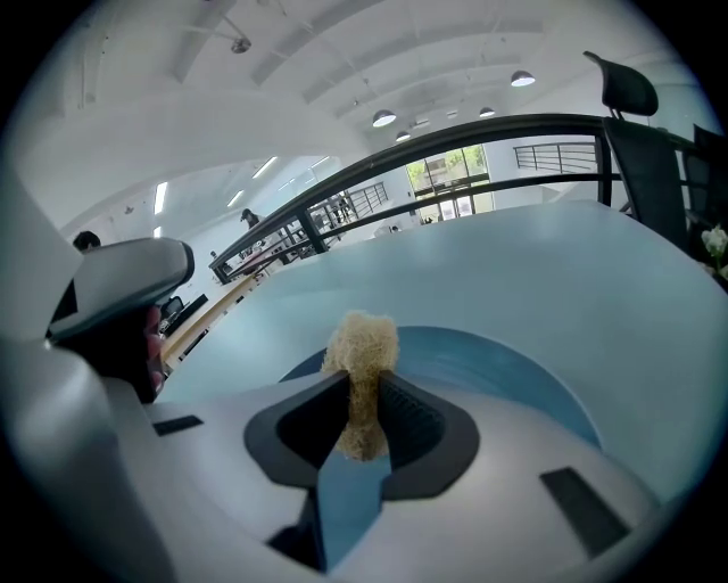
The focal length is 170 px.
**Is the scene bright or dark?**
Bright

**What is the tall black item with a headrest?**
Chair

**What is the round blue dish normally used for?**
It is normally used for holding or serving food.

**Distance of the sponge near (x=362, y=342) from the lens?**
4.0 inches

**Depth reading at pixel (x=463, y=240)?**
12.9 inches

